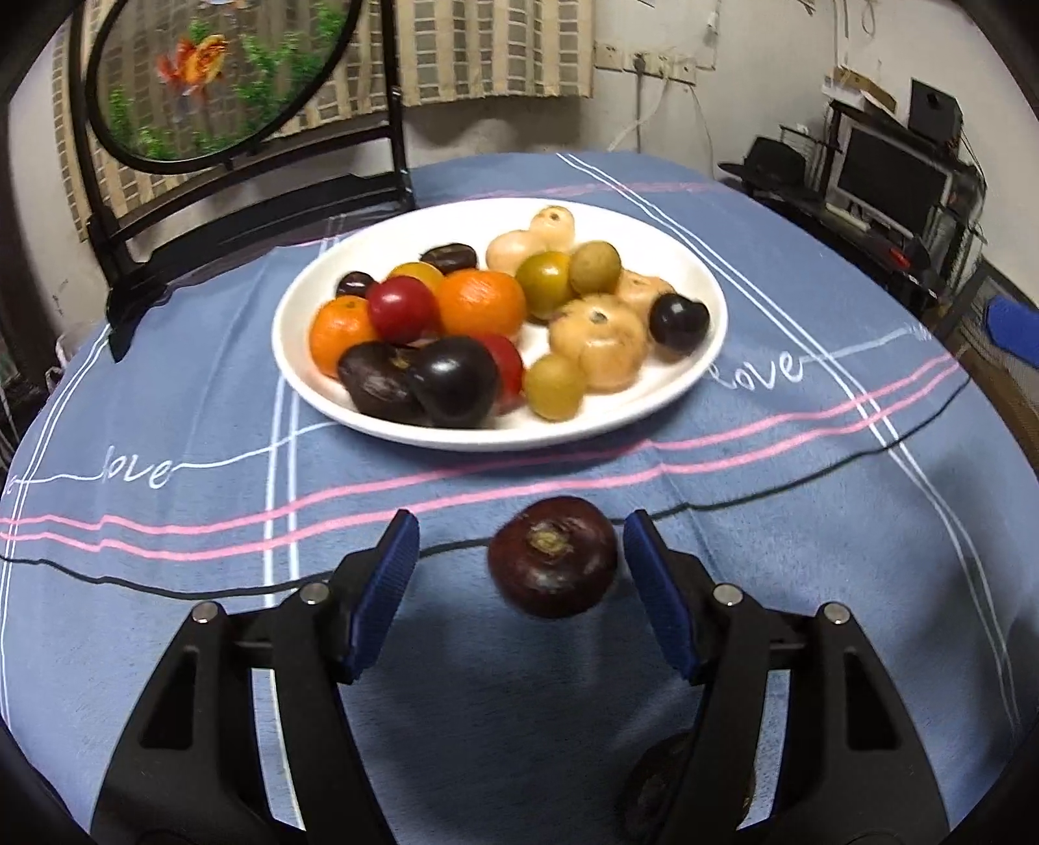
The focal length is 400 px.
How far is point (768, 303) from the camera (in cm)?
23.4
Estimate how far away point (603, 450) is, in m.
0.166
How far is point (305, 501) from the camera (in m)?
0.146
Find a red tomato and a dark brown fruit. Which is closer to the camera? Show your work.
Red tomato: pixel (402, 306), depth ≈ 15.7 cm
Dark brown fruit: pixel (553, 556), depth ≈ 11.6 cm
Compare the depths: 11.6 < 15.7
Answer: dark brown fruit
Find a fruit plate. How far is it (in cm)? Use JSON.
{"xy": [395, 242], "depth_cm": 27.0}
